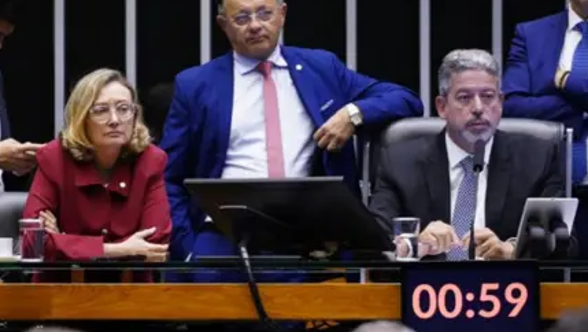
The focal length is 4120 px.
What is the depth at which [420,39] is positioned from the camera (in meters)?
18.1

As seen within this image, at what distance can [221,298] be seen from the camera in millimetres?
11616

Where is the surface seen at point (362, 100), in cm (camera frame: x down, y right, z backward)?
(-23, 24, -1437)

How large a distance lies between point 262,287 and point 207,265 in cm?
24

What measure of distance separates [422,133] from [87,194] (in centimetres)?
131

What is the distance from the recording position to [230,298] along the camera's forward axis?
457 inches

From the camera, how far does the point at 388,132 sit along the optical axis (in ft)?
46.2

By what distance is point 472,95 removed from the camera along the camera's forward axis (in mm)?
13702

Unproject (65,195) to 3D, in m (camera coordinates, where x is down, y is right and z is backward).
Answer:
(0.10, -0.74, -13.35)

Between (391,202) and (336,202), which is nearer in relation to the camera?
(336,202)

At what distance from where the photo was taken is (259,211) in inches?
457

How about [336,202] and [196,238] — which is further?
[196,238]

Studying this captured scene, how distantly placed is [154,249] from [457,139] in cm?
153

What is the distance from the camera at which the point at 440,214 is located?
1361 cm

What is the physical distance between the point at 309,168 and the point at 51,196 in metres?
1.33

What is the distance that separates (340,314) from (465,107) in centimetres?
223

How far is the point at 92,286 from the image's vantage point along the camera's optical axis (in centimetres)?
1167

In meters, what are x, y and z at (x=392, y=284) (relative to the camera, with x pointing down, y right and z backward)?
(0.33, 0.28, -11.58)

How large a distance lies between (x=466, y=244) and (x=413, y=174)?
0.82m

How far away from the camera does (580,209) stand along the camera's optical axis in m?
14.6

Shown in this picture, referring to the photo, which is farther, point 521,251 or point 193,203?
point 193,203
